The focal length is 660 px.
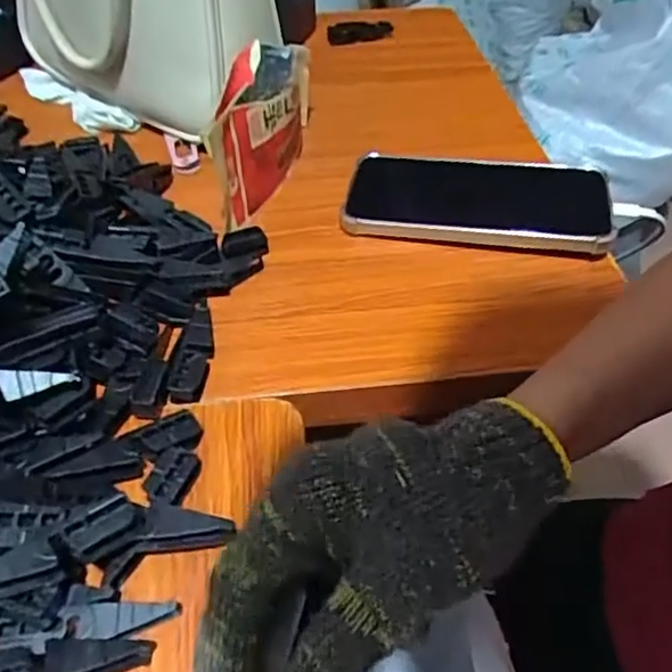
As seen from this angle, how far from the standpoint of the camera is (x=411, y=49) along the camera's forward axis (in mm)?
613

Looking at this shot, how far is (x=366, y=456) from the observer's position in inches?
8.96

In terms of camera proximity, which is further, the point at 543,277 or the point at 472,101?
the point at 472,101

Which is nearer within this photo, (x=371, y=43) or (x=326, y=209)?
(x=326, y=209)

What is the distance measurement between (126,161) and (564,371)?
0.351m

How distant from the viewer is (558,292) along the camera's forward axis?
1.294ft

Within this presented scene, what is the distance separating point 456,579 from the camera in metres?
0.218

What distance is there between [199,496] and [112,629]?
2.64 inches

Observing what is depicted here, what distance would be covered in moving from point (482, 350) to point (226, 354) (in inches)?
5.49

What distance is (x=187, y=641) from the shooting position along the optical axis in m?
0.258

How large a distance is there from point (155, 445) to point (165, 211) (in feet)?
0.574

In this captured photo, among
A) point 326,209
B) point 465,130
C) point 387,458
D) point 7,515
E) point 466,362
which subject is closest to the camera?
point 387,458

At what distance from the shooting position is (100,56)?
1.530 ft

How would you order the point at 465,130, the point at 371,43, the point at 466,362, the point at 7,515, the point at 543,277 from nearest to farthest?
the point at 7,515
the point at 466,362
the point at 543,277
the point at 465,130
the point at 371,43

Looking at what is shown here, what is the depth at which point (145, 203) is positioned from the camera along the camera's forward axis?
41.9cm

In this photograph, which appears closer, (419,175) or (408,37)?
(419,175)

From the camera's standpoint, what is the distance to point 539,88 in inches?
40.30

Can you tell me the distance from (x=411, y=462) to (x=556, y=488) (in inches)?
2.22

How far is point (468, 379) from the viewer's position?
35.0 centimetres

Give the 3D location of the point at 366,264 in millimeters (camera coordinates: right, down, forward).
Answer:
(19, -44, 411)

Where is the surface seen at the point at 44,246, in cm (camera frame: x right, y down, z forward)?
(-15.4, -4.7, 35.0)

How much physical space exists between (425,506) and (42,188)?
301 mm

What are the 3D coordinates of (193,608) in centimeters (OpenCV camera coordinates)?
(-5.7, 10.9, 26.5)
